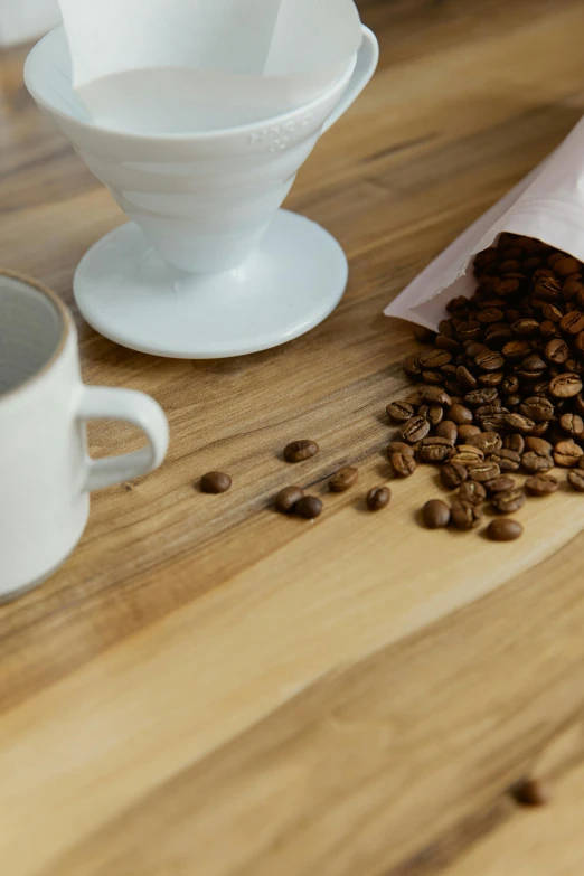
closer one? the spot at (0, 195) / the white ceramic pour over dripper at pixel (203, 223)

white ceramic pour over dripper at pixel (203, 223)

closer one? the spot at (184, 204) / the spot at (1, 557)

spot at (1, 557)

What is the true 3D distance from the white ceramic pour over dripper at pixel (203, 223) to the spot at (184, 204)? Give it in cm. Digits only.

1.4

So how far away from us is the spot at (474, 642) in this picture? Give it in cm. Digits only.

43.5

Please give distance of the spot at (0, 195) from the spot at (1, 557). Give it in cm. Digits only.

24.3

